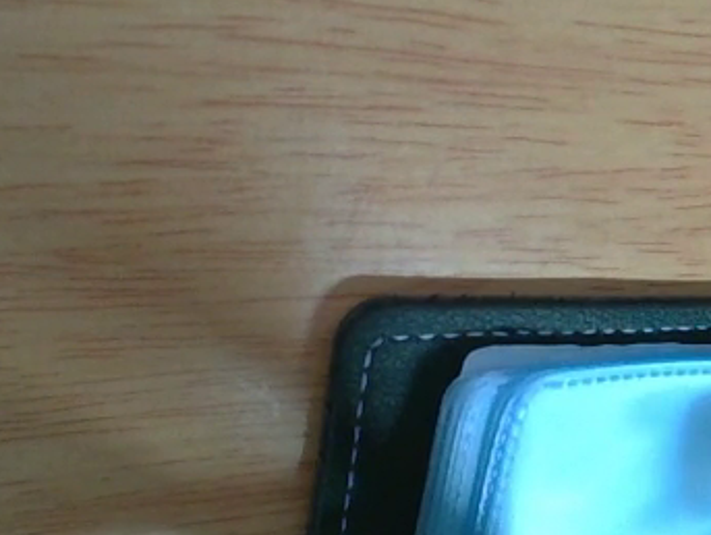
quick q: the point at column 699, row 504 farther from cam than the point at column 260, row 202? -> Yep
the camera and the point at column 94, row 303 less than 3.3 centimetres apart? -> Nope
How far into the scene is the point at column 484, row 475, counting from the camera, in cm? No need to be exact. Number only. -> 9
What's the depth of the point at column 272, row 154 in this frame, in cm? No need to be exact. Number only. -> 7
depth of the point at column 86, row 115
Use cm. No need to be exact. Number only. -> 7
